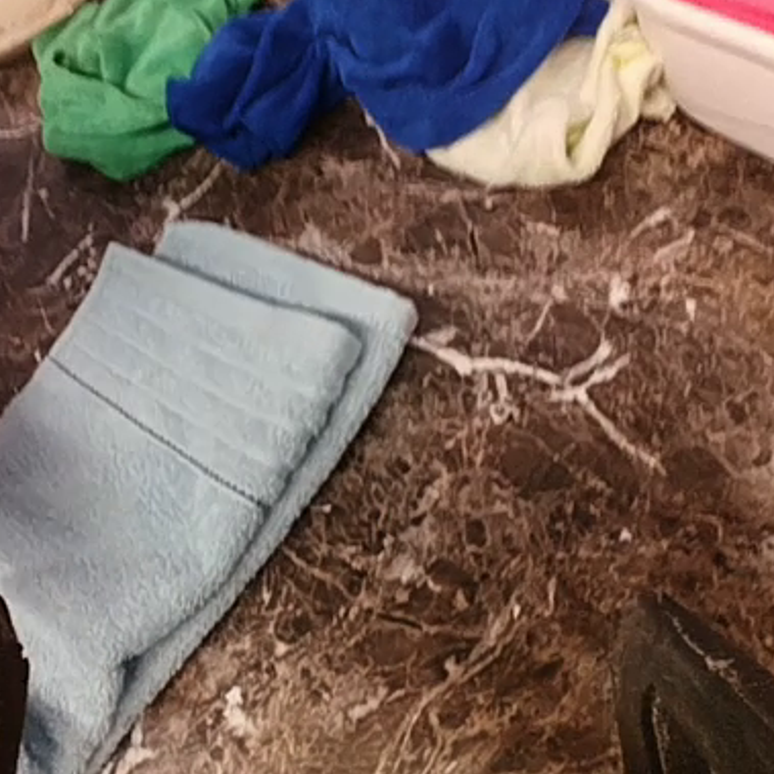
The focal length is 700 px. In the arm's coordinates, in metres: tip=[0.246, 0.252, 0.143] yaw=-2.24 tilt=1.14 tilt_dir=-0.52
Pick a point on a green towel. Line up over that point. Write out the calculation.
Green towel: at (111, 62)
Going straight down, the gripper lands at: (448, 702)
Offset right in the picture ≈ -0.178 m
Offset up in the picture ≈ 0.378 m
Picture right, in the arm's axes = (cos(yaw), sin(yaw)) = (cos(-2.24), sin(-2.24)) = (-0.620, -0.784)
Picture up, in the arm's axes = (-sin(yaw), cos(yaw)) = (0.784, -0.620)
Move = offset right · picture right + offset up · picture up = -0.178 · (-0.620, -0.784) + 0.378 · (0.784, -0.620) = (0.407, -0.095) m
New position = tip + move = (0.246, 0.252) + (0.407, -0.095) = (0.653, 0.157) m
Distance to move = √(0.407² + (-0.095)²) = 0.418 m
Lined up before moving (within 0.02 m)? 0.418 ≥ 0.02, so no
